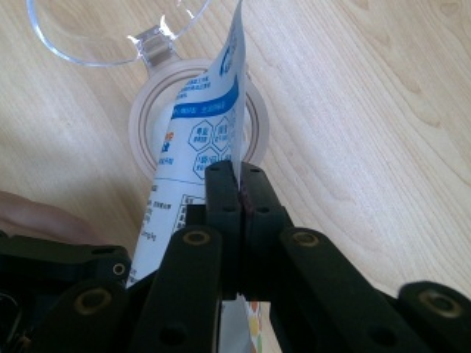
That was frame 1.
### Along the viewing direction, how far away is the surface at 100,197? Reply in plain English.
26.2 cm, roughly.

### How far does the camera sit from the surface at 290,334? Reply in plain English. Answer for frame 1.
7.1 cm or so.

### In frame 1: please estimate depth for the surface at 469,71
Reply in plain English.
Somewhere near 29.0 cm.

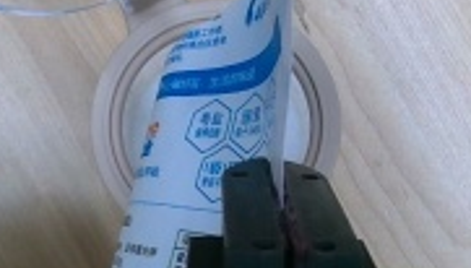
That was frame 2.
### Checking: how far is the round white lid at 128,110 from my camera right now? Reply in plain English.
Somewhere near 18.1 cm.

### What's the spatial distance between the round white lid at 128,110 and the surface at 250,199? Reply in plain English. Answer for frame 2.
9.1 cm

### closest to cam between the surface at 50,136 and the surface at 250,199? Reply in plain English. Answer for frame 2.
Going with the surface at 250,199.

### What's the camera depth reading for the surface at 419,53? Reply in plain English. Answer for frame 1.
Roughly 28.5 cm from the viewpoint.

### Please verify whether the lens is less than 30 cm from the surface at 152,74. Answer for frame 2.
Yes.

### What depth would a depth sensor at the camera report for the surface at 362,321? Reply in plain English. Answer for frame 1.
That's 5.3 cm.

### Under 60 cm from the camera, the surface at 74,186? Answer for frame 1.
Yes.

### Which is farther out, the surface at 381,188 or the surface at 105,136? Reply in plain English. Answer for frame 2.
Probably the surface at 381,188.

